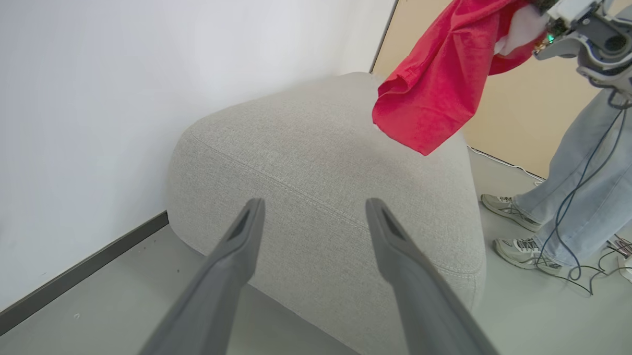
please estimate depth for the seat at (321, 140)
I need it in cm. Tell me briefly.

It's roughly 44 cm from the lens.

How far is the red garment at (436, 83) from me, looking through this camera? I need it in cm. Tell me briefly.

29 cm, roughly.

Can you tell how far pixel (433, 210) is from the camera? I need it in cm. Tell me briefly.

It's about 37 cm away.

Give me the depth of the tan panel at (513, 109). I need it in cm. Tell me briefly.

Its depth is about 150 cm.

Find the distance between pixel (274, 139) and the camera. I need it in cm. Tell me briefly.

Approximately 42 cm.

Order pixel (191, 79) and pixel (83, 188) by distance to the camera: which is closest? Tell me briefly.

That would be pixel (83, 188).

